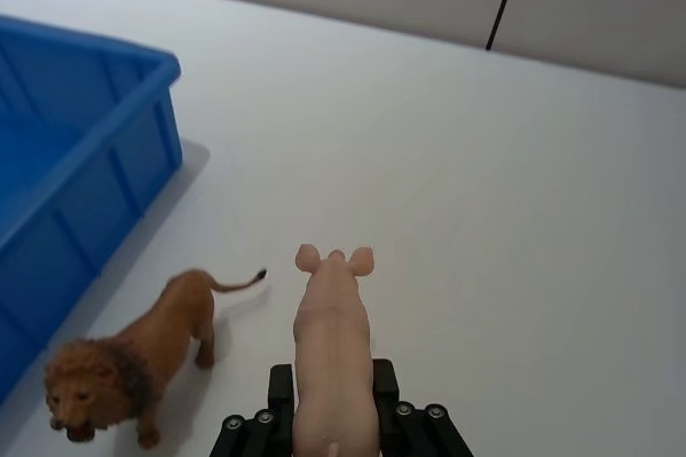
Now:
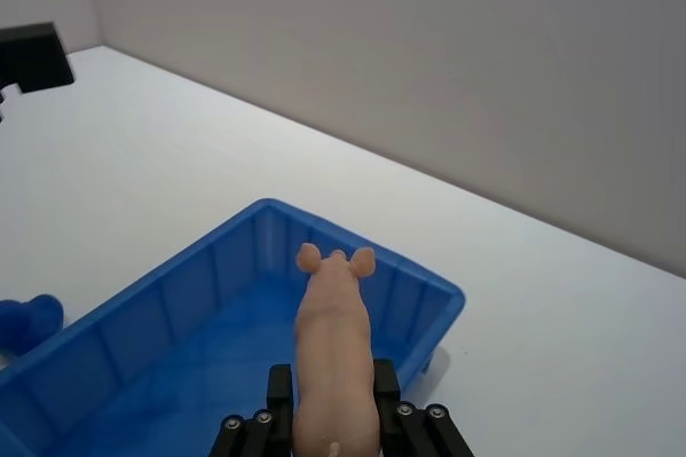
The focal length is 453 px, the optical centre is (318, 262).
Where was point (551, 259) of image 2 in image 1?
[320, 46]
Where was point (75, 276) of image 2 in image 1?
out of view
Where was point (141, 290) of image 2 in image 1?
out of view
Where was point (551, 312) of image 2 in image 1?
[318, 91]
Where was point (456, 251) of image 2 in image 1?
[219, 57]
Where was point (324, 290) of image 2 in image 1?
moved
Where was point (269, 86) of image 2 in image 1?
out of view
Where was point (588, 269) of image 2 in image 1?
[356, 49]
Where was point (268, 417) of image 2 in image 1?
on the gripper
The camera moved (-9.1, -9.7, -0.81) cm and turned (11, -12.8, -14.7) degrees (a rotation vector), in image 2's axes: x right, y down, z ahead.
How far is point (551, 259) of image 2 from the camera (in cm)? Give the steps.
Same point in image 1: (320, 46)
Lens distortion: small
Corrected for the turn = (320, 46) rotated by (-11, 12.8, 14.7) degrees = (462, 158)
Disparity in y = 158 - 259 = -101 px
Pixels from centre = 158 - 262 = -104 px
Depth = (focal length · move down - pixels from centre · move ahead) / disparity = (453 · (-9.7) - (-104) · (-0.81)) / (-101) = (-4394.1 - 84.24) / (-101) = -4478.34 / (-101) = 44.3 cm
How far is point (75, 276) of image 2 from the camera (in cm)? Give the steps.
Same point in image 1: out of view, so can't triangulate
Depth ≈ 39.1 cm
